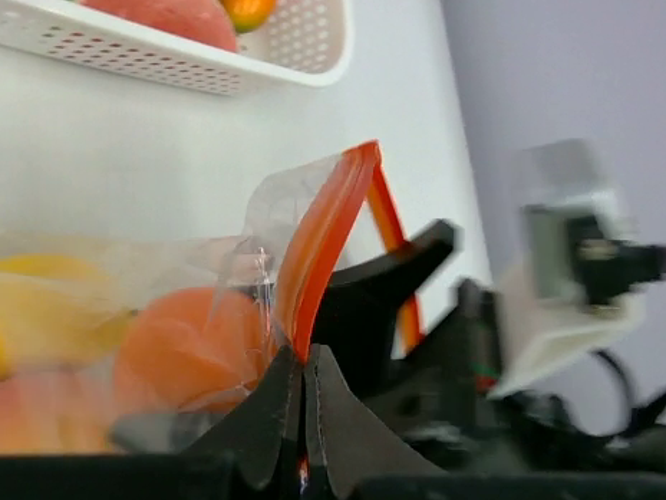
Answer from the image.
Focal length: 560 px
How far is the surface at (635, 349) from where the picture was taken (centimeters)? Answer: 70.6 centimeters, roughly.
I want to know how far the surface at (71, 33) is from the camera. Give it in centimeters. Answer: Roughly 30.5 centimeters.
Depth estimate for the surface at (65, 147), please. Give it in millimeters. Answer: Roughly 343 millimeters.
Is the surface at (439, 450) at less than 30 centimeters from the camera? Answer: Yes
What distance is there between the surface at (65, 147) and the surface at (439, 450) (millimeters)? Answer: Approximately 294 millimeters.
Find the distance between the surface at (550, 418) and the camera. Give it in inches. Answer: The depth is 8.4 inches.
